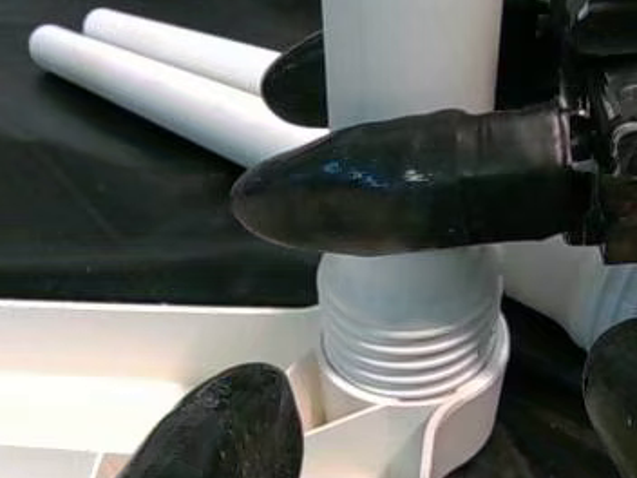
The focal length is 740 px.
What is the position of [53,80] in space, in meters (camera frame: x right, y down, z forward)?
(-0.127, -0.076, 0.370)

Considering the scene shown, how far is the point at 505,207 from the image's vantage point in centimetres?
13.1

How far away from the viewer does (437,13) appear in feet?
0.442

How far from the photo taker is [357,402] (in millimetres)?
182

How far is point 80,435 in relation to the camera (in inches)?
8.30

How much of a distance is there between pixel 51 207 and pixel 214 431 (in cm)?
22.2

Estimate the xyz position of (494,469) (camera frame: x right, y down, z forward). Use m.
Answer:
(0.050, 0.065, 0.195)

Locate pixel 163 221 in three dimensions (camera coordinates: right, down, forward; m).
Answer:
(-0.057, -0.006, 0.279)

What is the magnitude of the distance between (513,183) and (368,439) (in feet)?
0.265

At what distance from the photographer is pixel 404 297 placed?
0.167 metres

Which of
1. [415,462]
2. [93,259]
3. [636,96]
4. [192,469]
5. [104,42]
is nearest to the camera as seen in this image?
[192,469]

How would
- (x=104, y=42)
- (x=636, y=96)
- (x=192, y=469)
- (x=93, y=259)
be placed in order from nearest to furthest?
(x=192, y=469), (x=636, y=96), (x=93, y=259), (x=104, y=42)

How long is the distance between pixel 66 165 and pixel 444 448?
198 mm

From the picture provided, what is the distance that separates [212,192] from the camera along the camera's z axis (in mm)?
297

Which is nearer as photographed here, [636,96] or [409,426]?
[636,96]

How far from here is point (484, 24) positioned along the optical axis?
138 mm

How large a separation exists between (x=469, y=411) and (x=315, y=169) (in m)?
0.080

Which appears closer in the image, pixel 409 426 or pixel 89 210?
pixel 409 426

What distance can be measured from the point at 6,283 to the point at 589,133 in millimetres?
198

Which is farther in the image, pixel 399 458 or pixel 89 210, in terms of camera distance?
pixel 89 210

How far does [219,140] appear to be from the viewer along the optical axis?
29.9 centimetres

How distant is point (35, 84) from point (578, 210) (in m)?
0.302

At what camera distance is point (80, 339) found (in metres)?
0.221
